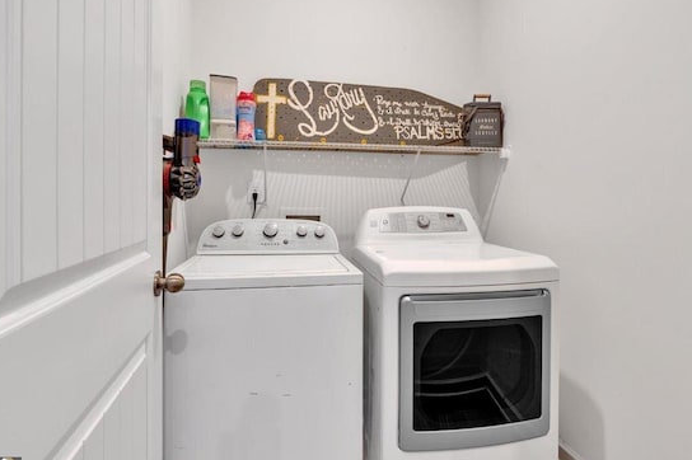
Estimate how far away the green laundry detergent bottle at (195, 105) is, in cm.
169.0
